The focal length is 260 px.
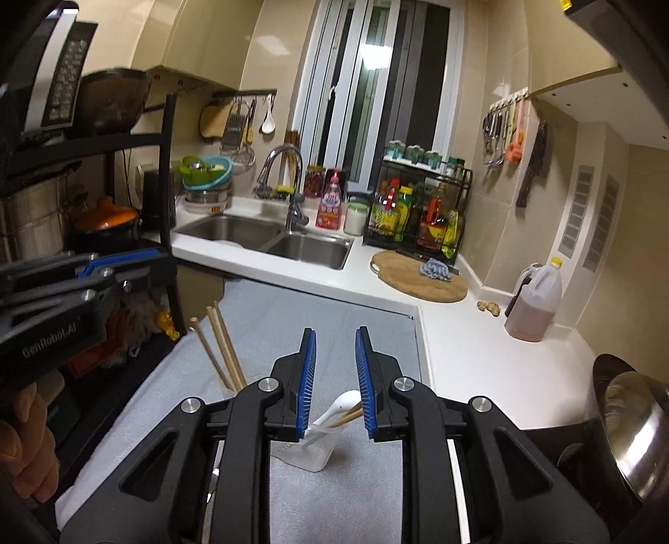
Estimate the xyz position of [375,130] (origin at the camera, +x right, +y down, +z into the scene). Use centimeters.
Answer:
(20.1, -70.2, 111.0)

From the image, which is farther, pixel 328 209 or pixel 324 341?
pixel 328 209

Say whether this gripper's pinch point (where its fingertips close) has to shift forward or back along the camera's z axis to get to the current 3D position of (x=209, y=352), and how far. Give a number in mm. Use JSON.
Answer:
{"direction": "forward", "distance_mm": 106}

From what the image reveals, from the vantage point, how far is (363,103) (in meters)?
1.071

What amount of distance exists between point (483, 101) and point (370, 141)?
0.609 metres

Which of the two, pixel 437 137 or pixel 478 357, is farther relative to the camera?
pixel 437 137

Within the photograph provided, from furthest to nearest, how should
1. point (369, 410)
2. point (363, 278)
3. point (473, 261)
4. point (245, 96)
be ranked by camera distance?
point (245, 96) → point (473, 261) → point (363, 278) → point (369, 410)

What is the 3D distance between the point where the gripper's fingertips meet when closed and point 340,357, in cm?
41.7

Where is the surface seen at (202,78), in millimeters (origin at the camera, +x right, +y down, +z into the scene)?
(-572, -847, 758)

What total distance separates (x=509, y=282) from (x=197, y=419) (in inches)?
35.08

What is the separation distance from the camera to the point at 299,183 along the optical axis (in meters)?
1.044

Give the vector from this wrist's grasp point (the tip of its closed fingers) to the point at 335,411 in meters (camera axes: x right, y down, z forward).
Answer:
(0.000, 0.108, 0.114)

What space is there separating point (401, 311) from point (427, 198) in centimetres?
60.1

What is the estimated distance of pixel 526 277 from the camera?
0.604 metres

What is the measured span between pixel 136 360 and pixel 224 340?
2.601 feet

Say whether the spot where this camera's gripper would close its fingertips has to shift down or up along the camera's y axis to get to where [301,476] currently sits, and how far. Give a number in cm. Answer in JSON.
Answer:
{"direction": "down", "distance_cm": 25.4}

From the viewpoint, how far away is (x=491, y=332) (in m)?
0.605

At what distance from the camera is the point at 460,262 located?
0.948m

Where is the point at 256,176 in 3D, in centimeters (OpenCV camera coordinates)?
(-39.5, -49.6, 119.9)

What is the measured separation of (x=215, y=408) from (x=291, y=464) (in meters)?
0.328

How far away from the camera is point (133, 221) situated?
58.9 cm

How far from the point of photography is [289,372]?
3.46 inches

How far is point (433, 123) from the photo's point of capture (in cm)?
102.8

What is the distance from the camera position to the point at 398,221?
103.3 centimetres

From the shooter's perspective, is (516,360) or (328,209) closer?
(516,360)

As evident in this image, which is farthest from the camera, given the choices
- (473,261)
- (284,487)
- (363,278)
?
(473,261)

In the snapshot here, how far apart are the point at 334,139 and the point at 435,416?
52.29 inches
